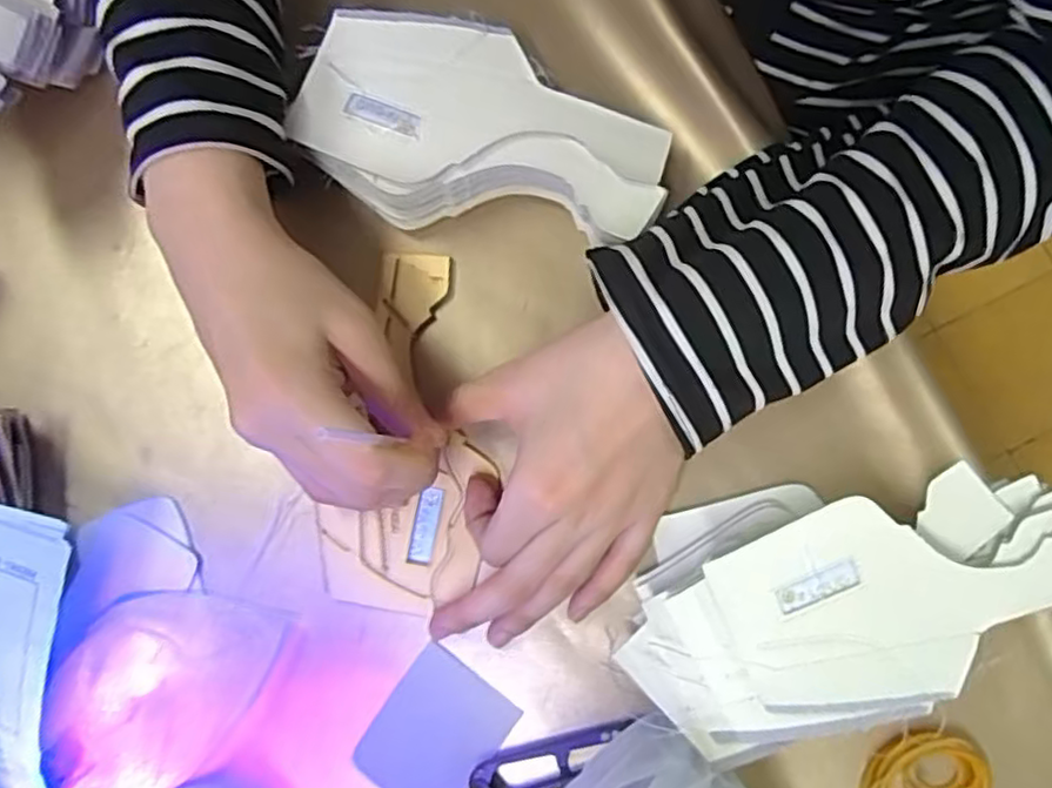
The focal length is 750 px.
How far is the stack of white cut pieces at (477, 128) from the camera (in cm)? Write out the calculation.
Edges: (289, 111), (671, 147)
Physical size: about 17.9 cm
Apparent size = sqrt((671 - 289)^2 + (147 - 111)^2) = 384 px
Distance = focal length * physical size / apparent size = 750 * 17.9 / 384 = 35.0 cm
